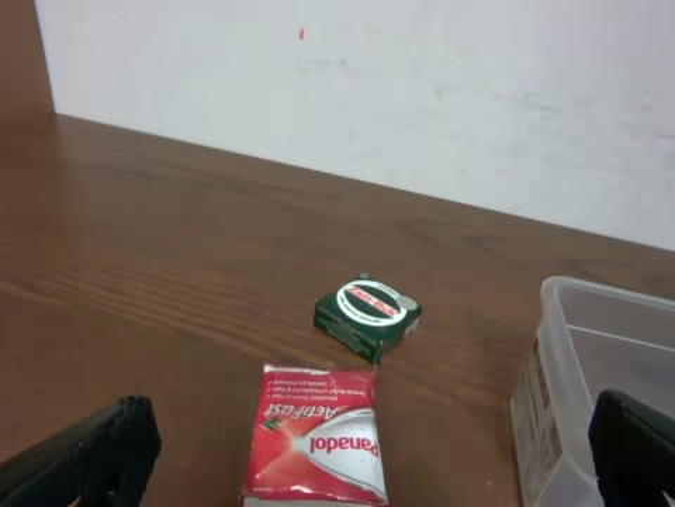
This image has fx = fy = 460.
The gripper's remaining advance to be level with the small green box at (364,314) is 21.8 cm.
Measured sideways from the fingers, the position of the small green box is 0.1 cm to the right.
